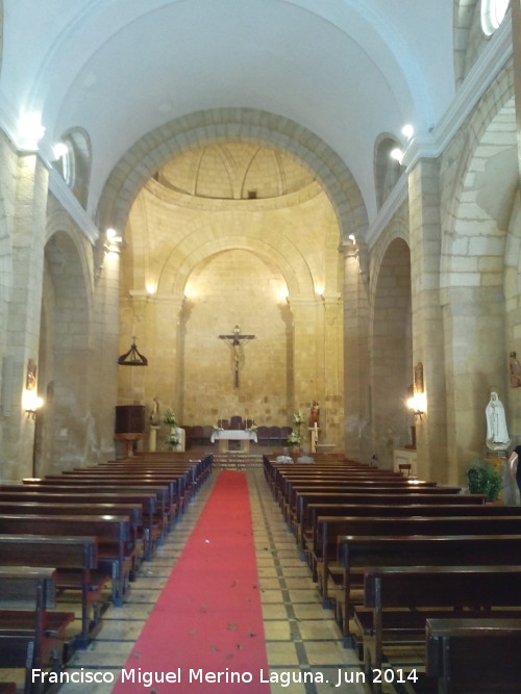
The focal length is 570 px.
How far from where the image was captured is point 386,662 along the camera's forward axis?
3588mm

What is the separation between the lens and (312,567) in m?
5.80

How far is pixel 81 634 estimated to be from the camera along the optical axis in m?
3.84

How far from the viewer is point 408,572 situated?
9.96 ft

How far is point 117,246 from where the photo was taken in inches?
627

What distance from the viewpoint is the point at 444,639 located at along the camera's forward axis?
2127 mm

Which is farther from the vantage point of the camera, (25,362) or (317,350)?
(317,350)

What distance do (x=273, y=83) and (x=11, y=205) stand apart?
26.4 feet

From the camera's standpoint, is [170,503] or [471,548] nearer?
[471,548]

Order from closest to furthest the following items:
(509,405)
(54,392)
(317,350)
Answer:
1. (509,405)
2. (54,392)
3. (317,350)

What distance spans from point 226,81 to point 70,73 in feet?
16.2

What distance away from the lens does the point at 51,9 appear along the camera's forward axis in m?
9.83

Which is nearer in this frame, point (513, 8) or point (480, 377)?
point (513, 8)

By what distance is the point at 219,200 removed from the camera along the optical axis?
23.7m

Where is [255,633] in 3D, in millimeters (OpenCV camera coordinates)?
(-33, 2023, 4055)

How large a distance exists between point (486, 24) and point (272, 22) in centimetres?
532

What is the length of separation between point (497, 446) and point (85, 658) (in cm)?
732

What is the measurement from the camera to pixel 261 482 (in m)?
14.4

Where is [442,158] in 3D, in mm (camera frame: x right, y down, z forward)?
(3357, -3482, 10602)

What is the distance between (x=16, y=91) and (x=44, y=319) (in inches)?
236

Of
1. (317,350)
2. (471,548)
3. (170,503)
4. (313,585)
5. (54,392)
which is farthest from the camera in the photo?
(317,350)

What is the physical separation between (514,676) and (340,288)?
2135 centimetres

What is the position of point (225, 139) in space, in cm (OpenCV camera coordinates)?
(-103, -613, 1697)
